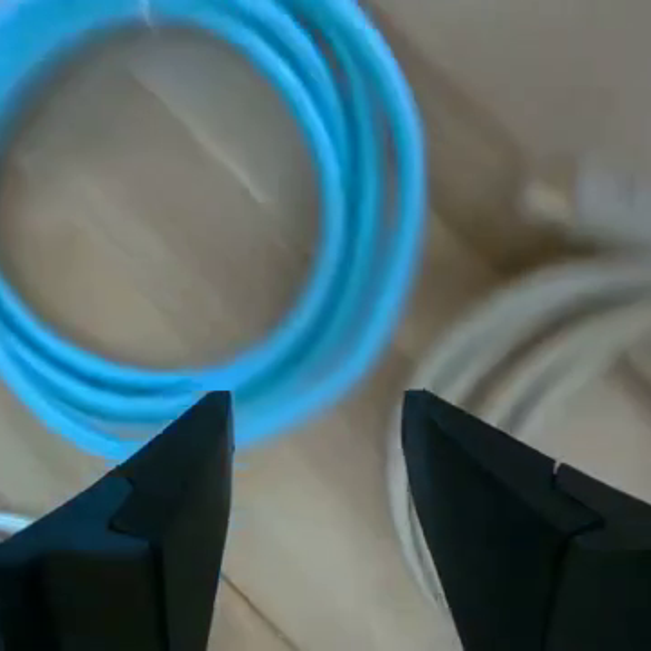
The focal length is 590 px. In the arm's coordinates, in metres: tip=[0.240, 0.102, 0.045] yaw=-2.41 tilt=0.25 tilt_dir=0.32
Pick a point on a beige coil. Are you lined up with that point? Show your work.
Beige coil: at (606, 326)
Spot straight below the gripper: (358, 345)
Error right in the image ~ 0.064 m
Error up in the image ~ 0.006 m
Image right, in the arm's axes = (cos(yaw), sin(yaw)) = (cos(-2.41), sin(-2.41)) = (-0.744, -0.668)
Image up, in the arm's axes = (-sin(yaw), cos(yaw)) = (0.668, -0.744)
Move = error right * image right + error up * image up = 0.064 * (-0.744, -0.668) + 0.006 * (0.668, -0.744) = (-0.044, -0.047) m
Goal = tip + move = (0.240, 0.102) + (-0.044, -0.047) = (0.196, 0.055) m
Length of the move = sqrt((-0.044)**2 + (-0.047)**2) = 0.064 m
Lined up (within 0.02 m)? 0.064 >= 0.02, so no
